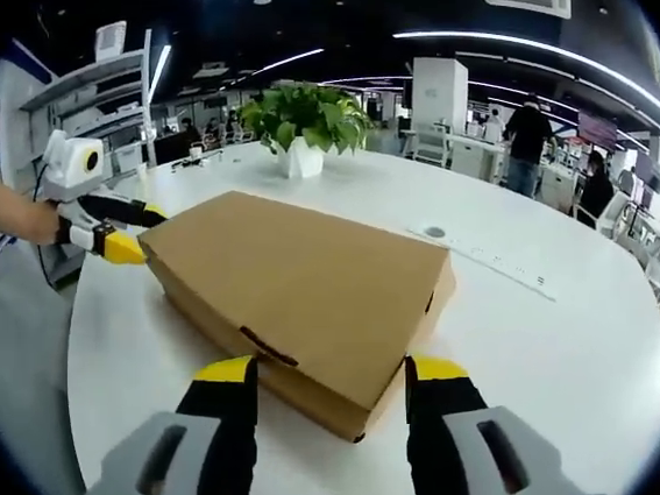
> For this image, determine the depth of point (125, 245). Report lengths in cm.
It's roughly 16.8 cm from the lens.
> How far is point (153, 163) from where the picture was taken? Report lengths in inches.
I'd estimate 63.8 in.
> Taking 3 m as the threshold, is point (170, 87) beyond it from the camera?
Yes
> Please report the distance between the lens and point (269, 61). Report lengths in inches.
It's about 180.4 in away.
